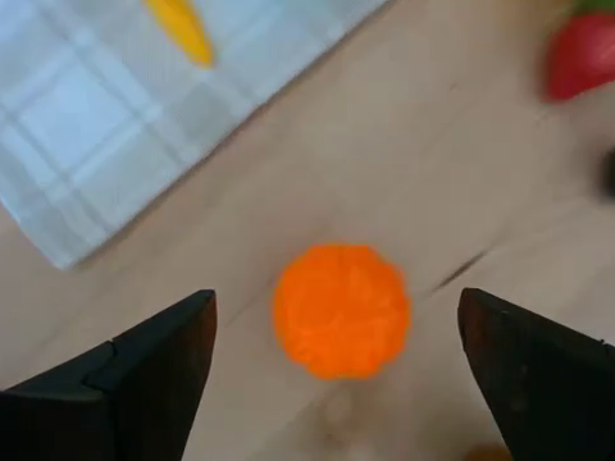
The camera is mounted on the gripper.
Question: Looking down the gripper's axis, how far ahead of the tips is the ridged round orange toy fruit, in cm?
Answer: 2.3 cm

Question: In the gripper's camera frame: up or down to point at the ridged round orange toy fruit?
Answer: down

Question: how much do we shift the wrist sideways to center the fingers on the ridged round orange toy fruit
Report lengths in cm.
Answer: 0.7 cm right

